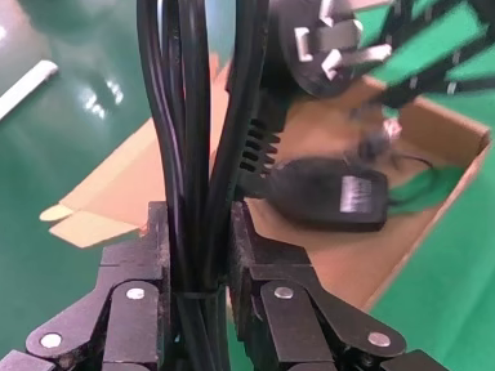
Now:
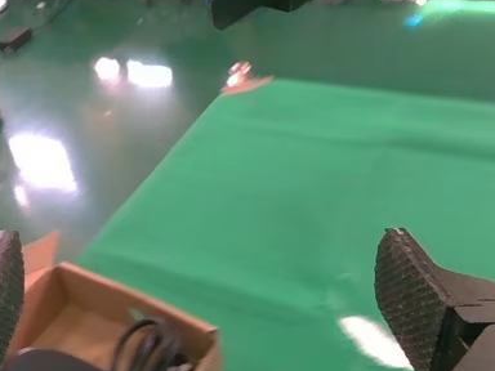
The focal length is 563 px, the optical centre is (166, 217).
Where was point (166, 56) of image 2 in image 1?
out of view
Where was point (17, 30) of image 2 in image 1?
out of view
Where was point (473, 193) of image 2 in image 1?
out of view
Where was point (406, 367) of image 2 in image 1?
out of view
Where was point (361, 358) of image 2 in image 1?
out of view
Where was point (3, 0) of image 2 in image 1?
out of view
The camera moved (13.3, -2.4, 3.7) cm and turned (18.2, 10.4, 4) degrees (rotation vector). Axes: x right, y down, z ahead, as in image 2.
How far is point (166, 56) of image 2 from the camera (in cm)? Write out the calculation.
Same point in image 1: out of view, so can't triangulate
Depth ≈ 275.4 cm
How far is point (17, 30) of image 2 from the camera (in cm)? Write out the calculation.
Same point in image 1: out of view, so can't triangulate
Depth ≈ 331.3 cm
